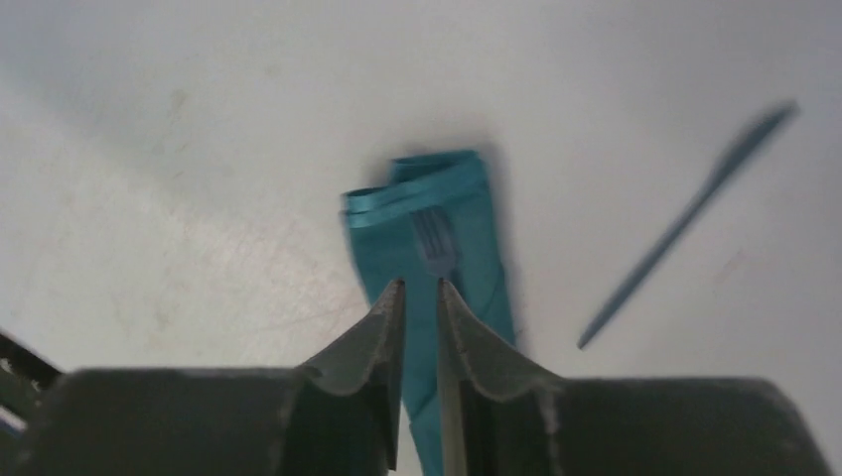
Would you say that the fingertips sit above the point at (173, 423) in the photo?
yes
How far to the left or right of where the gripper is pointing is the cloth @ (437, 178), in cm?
right by 1 cm
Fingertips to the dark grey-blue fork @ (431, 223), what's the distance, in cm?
12 cm
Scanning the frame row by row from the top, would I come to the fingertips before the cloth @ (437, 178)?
no
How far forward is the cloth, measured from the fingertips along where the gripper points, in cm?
10 cm
